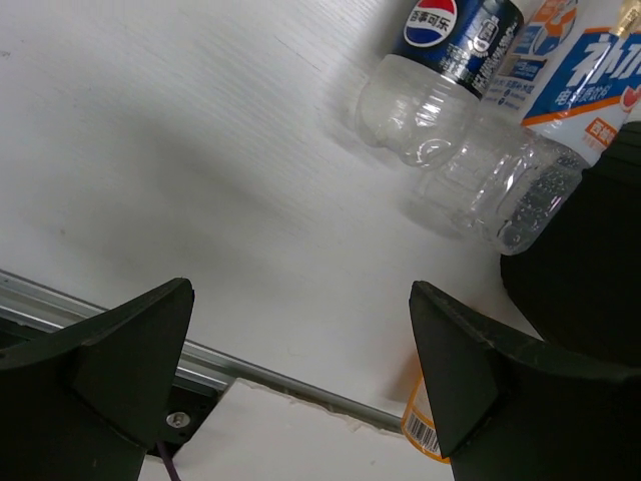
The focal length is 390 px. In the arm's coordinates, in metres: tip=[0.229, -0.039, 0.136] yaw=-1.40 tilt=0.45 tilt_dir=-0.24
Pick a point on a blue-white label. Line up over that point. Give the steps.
Blue-white label: pixel (462, 39)
Going straight down, the gripper lands at: (270, 183)
Gap right in the picture ≈ 0.089 m
Gap up in the picture ≈ 0.085 m
Picture right, in the arm's axes = (cos(yaw), sin(yaw)) = (cos(-1.40), sin(-1.40)) = (0.170, -0.985)
Picture up, in the arm's axes = (-sin(yaw), cos(yaw)) = (0.985, 0.170)
Move = gap right × picture right + gap up × picture up = 0.089 × (0.170, -0.985) + 0.085 × (0.985, 0.170) = (0.099, -0.073) m
New position = tip + move = (0.229, -0.039) + (0.099, -0.073) = (0.328, -0.112) m
Length of the move = √(0.099² + (-0.073)²) = 0.123 m
Already lined up (within 0.02 m)? 0.123 ≥ 0.02, so no
